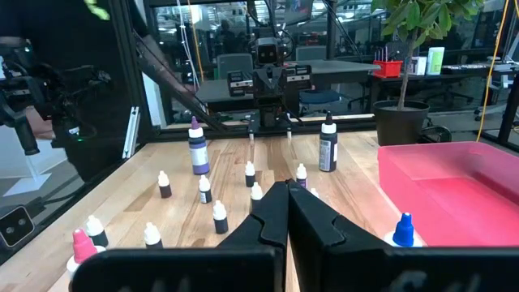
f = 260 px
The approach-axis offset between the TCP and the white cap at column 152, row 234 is 169 millimetres.
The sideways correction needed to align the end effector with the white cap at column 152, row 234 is 150 millimetres left.
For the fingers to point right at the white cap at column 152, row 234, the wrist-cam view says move down.
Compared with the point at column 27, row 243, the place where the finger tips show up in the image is higher.
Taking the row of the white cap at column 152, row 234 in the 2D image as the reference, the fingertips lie above it.
